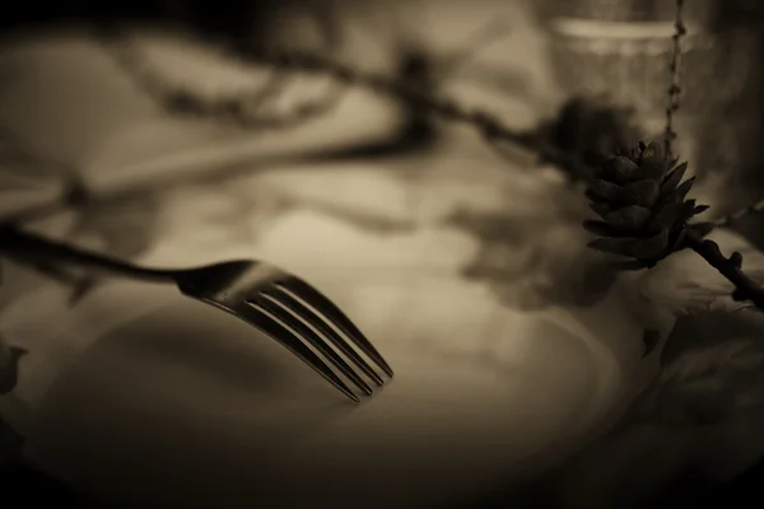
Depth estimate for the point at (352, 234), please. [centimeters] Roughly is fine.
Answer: approx. 30 centimeters
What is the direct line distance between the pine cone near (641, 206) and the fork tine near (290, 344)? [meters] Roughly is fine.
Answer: approx. 0.07 meters
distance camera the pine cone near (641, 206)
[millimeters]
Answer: approx. 211 millimeters
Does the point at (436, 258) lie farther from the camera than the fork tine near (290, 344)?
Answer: yes
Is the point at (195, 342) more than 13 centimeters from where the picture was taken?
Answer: yes
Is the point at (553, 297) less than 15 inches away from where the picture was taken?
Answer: yes
